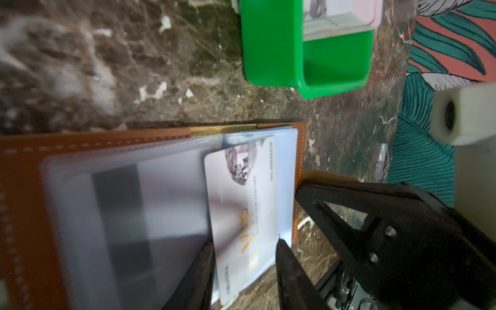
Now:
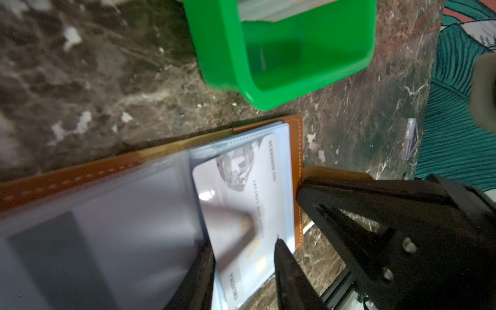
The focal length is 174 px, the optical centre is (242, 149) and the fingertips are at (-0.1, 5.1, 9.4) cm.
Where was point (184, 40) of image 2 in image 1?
[235, 43]
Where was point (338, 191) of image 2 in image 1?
[334, 189]
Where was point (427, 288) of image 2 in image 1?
[405, 269]
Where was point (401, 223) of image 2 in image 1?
[385, 212]
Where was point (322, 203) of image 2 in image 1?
[318, 200]
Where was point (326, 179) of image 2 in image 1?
[322, 180]
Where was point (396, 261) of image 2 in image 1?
[380, 246]
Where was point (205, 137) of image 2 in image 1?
[236, 126]
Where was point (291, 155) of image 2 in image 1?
[296, 155]
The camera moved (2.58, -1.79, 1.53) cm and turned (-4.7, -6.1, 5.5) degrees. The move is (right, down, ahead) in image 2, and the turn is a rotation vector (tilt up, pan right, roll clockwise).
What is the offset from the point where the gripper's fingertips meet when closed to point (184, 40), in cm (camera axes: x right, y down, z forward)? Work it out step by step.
Match in image 1: (235, 43)
Lens distortion: small
With the camera's turn undone = (235, 43) rotated by (4.7, 6.1, -5.5) degrees = (242, 23)
Shift in x = 242 - 184 = 58 px
Pixels from centre = 242 - 242 = 0 px
Depth = (focal length · move right - pixels from centre · move ahead) / shift = (174 · 2.58 - 0 · 1.53) / 58 = (448.92 - 0) / 58 = 448.92 / 58 = 7.7 cm
Right of the camera ≈ -2.6 cm
Down from the camera ≈ -4.5 cm
Offset = (right, down, depth) - fingertips = (-2.6, -4.5, 7.7) - (-0.1, 5.1, 9.4) = (-2.5, -9.6, -1.7) cm
Between the fingers? no
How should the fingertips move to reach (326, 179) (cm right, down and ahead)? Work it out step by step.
Match in image 1: (322, 180)
Lens distortion: small
With the camera's turn undone = (322, 180) rotated by (4.7, 6.1, -5.5) degrees = (347, 158)
Shift in x = 347 - 326 = 21 px
Pixels from centre = 347 - 242 = 105 px
Depth = (focal length · move right - pixels from centre · move ahead) / shift = (174 · 2.58 - 105 · 1.53) / 21 = (448.92 - 160.65) / 21 = 288.27 / 21 = 13.7 cm
Right of the camera ≈ 6.6 cm
Down from the camera ≈ 2.2 cm
Offset = (right, down, depth) - fingertips = (6.6, 2.2, 13.7) - (-0.1, 5.1, 9.4) = (6.7, -2.9, 4.3) cm
Between the fingers? no
